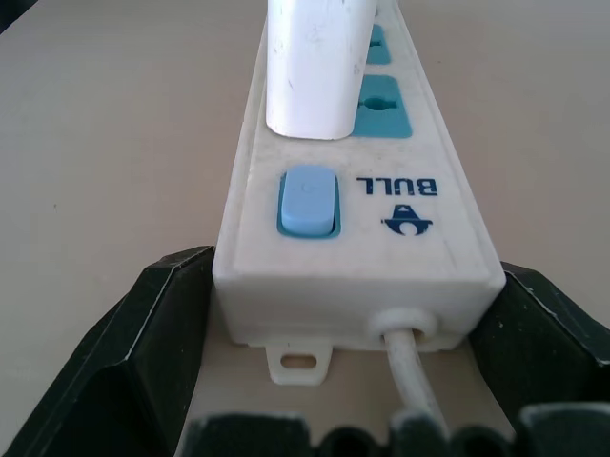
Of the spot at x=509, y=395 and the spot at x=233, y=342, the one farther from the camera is the spot at x=233, y=342.
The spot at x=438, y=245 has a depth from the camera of 7.9 cm.
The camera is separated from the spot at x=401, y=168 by 9.5 cm.
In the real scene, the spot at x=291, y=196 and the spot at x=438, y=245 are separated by 3.3 cm, point to point.
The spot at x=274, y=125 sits 10.1 cm from the camera.
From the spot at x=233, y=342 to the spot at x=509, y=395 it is 6.5 cm.
